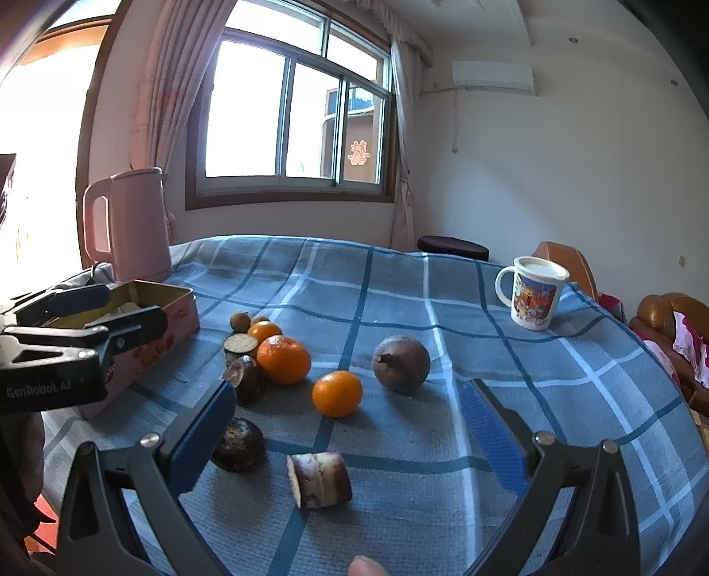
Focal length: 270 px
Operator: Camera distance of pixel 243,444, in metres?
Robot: 0.138 m
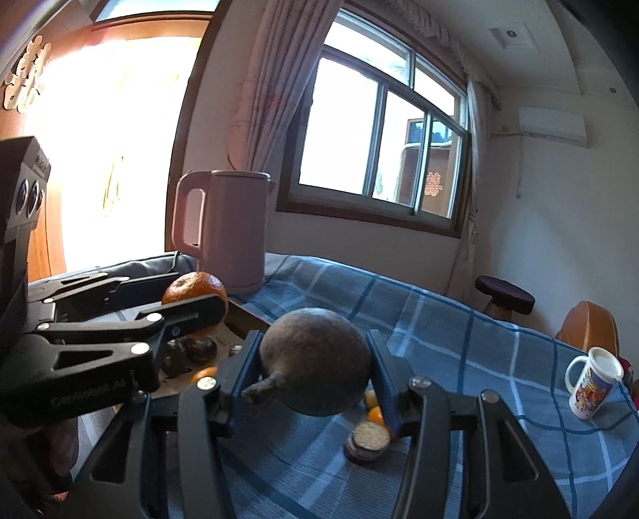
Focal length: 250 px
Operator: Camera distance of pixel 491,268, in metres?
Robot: 2.029 m
